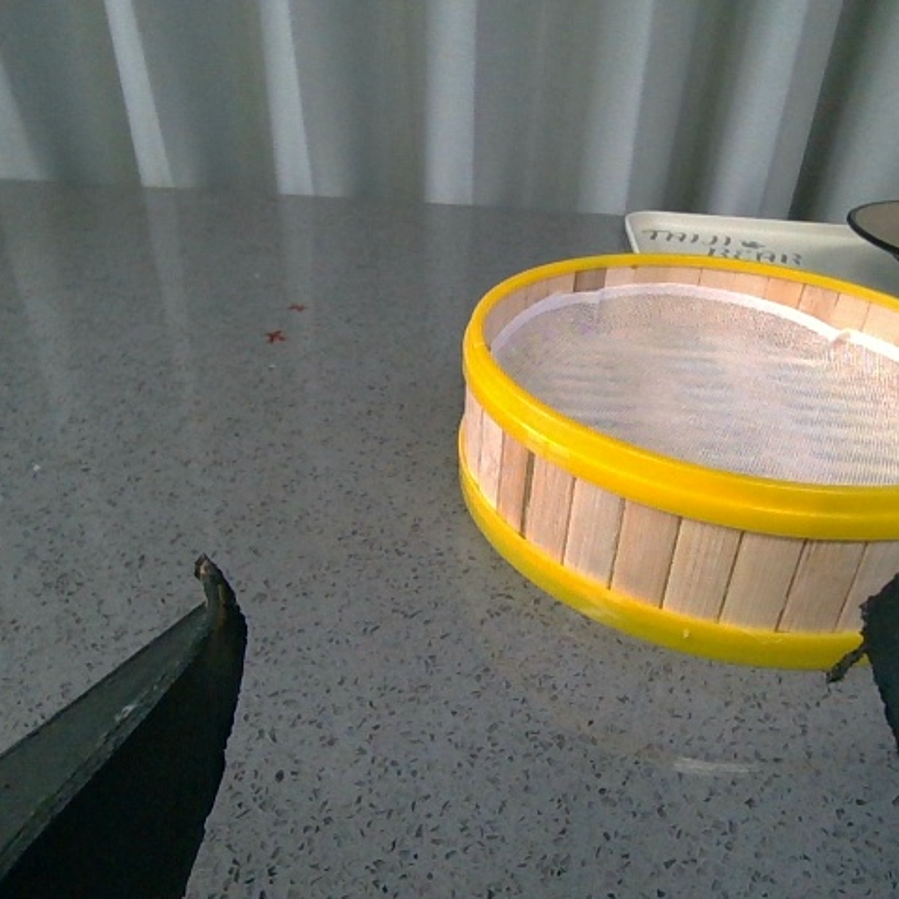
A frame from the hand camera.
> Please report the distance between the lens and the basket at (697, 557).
about 22.2 cm
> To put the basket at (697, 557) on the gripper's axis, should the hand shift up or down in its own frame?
down
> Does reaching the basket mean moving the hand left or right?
right
